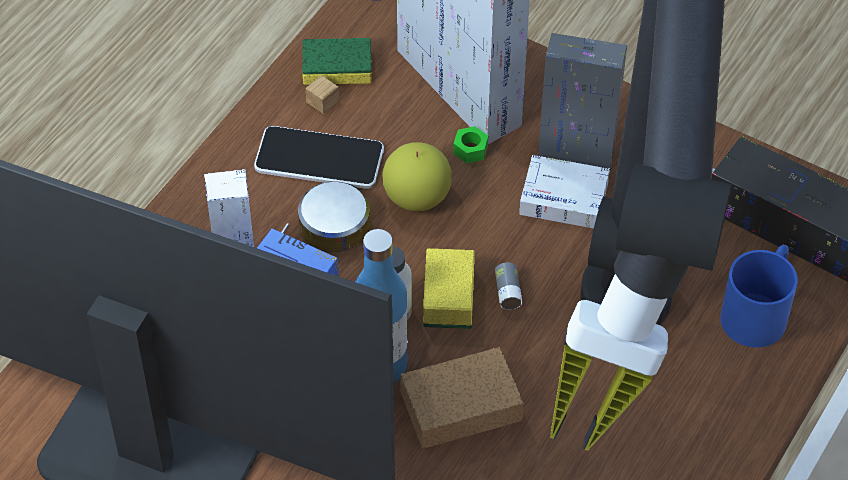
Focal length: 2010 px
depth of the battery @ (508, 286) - 2.33 m
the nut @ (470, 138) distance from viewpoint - 2.48 m
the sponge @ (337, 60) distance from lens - 2.54 m
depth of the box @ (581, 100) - 2.37 m
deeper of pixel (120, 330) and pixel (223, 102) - pixel (223, 102)
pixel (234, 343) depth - 1.97 m
